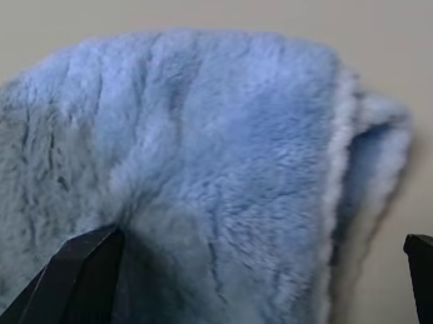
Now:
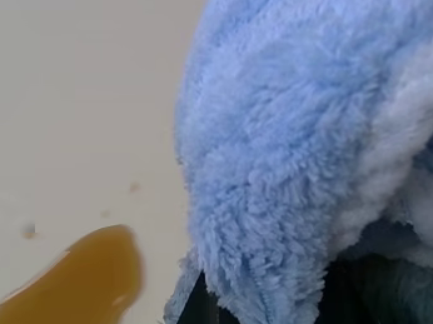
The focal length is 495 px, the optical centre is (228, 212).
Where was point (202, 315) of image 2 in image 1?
on the gripper
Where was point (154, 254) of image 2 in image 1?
out of view
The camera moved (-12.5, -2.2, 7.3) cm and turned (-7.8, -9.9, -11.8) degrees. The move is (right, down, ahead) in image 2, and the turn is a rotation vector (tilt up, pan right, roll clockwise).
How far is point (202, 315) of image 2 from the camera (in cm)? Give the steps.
In image 1: it moves with the camera, so can't triangulate
Depth by eye ~ 8.8 cm
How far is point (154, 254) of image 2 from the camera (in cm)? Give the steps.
In image 1: out of view, so can't triangulate
Depth by eye ~ 13.9 cm
